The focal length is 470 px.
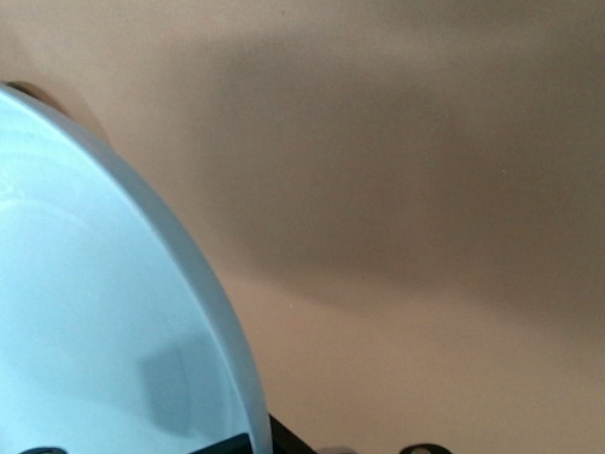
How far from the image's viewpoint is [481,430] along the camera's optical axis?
0.369m

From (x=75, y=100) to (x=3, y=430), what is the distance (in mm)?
365

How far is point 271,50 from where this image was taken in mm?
326

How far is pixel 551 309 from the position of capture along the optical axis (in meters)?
0.295

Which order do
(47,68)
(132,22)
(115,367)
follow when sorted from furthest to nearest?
1. (47,68)
2. (132,22)
3. (115,367)

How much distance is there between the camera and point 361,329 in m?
0.393

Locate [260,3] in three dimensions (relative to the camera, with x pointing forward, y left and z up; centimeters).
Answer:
(31.5, 2.8, 14.8)

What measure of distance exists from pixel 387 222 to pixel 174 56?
21.3 centimetres

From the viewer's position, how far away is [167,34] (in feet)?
1.216

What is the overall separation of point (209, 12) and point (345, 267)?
21.4 centimetres

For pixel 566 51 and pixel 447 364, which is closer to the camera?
pixel 566 51

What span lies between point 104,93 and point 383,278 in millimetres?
310

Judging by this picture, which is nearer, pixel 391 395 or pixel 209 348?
pixel 209 348

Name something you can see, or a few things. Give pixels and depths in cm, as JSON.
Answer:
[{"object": "blue plate", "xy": [40, 322], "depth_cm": 16.9}]

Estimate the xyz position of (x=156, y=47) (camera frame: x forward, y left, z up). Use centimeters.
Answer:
(38.3, 11.8, 14.5)

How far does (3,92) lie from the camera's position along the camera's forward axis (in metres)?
0.112

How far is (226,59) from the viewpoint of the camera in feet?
1.150

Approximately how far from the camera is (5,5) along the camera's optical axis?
1.517 feet
